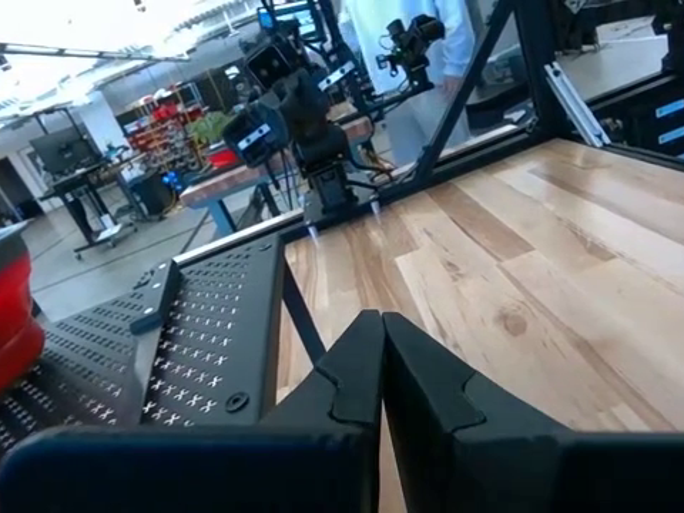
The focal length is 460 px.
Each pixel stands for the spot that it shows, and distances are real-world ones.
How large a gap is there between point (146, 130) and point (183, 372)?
4.841m

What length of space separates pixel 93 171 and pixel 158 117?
85.1 cm

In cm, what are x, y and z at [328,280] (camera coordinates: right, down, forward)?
(-1.7, 3.0, 58.3)

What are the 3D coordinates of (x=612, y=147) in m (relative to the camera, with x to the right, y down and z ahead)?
(0.361, -0.146, 0.617)

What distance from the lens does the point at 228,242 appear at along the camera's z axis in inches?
33.27

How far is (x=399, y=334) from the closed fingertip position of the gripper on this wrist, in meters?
0.019

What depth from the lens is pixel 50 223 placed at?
15.481ft

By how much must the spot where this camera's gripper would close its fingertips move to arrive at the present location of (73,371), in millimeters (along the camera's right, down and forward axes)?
(-154, 41, 136)

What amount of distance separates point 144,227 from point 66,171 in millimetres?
882

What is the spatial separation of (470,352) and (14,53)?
16.722ft

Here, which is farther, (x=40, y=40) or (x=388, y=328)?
(x=40, y=40)

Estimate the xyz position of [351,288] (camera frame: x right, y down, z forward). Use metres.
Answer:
(0.011, 0.037, 0.535)

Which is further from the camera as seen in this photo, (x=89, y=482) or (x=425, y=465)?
(x=425, y=465)

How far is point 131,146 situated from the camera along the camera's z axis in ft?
14.857

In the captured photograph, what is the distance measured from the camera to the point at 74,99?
14.162 feet

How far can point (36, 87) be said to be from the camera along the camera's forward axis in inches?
164.70

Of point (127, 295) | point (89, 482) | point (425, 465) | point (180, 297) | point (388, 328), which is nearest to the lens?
point (89, 482)

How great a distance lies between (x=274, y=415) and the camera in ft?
0.199

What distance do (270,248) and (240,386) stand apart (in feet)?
0.504

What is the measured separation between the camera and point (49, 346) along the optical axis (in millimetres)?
297

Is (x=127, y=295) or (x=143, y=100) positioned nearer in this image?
(x=127, y=295)

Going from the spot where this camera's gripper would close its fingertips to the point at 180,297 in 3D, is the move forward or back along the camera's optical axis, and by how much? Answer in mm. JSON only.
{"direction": "forward", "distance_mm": 188}

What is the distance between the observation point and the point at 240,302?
0.838 ft

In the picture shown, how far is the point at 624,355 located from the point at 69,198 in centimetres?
520.9

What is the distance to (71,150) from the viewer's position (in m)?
4.435

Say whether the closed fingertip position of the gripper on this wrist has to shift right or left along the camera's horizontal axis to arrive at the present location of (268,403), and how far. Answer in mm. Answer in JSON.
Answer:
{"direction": "left", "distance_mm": 37}

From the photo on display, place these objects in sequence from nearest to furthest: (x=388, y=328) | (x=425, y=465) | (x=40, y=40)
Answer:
(x=425, y=465) < (x=388, y=328) < (x=40, y=40)
